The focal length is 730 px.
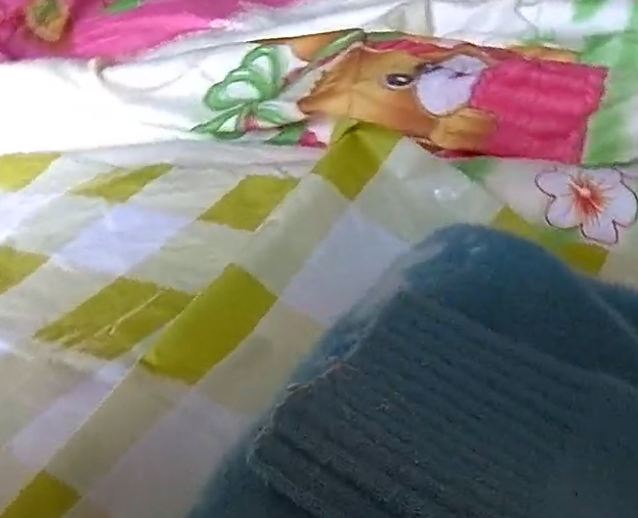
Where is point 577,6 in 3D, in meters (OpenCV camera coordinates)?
(0.253, -0.261, 0.667)

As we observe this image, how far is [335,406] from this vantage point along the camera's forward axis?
15.0 centimetres

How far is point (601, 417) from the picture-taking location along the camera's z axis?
148mm

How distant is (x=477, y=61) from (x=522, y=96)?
0.171 feet

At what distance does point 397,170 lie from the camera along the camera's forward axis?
319mm

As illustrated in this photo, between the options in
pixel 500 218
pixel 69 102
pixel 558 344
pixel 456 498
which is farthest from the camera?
pixel 69 102

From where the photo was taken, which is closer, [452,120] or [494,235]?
[494,235]

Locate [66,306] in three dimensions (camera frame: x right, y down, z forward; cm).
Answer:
(-11.4, 1.9, 31.7)

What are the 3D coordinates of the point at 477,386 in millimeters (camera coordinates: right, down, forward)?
(35, 27, 155)

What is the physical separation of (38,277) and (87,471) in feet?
0.57

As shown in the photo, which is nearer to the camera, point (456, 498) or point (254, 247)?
point (456, 498)

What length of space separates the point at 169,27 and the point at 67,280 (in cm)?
54.2

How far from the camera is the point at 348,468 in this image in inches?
5.31

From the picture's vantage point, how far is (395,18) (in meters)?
0.67

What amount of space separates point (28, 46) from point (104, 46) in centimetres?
8.3

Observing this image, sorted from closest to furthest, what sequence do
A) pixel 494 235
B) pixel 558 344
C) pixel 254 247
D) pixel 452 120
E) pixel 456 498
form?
pixel 456 498, pixel 558 344, pixel 494 235, pixel 254 247, pixel 452 120

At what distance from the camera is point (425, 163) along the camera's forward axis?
0.32 m

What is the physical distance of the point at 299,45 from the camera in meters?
0.51

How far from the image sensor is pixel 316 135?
0.45 m

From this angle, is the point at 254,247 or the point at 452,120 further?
the point at 452,120

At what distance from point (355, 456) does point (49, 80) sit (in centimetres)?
48.1

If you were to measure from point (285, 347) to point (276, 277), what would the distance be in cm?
3.3

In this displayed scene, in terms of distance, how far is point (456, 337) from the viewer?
0.551 feet
